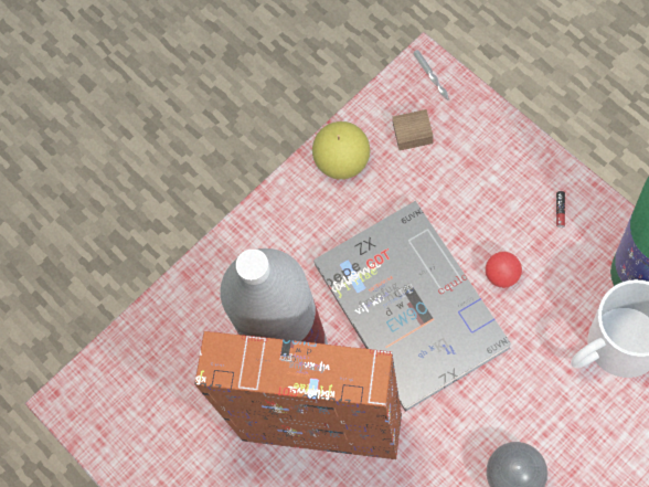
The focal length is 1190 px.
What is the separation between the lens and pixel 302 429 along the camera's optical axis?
1.244 meters

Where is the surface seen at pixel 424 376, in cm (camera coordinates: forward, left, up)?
(135.7, -11.4, -15.1)

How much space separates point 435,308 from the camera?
4.537ft

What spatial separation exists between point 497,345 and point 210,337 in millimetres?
392

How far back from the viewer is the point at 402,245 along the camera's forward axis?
1413 mm

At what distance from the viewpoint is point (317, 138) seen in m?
1.434

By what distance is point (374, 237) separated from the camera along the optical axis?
55.87 inches

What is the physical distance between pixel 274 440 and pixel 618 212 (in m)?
0.491

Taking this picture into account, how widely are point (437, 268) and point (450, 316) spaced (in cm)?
6.0

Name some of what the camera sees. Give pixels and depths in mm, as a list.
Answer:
- ball (517,473): 1266 mm
- mug (631,328): 1371 mm
- bottle (270,297): 1143 mm

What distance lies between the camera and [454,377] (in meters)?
1.353

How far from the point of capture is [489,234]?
143.0 cm

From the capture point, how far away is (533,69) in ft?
8.240

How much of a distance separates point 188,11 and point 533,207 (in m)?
1.403

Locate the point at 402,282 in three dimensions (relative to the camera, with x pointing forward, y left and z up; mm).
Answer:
(1397, -91, -45)
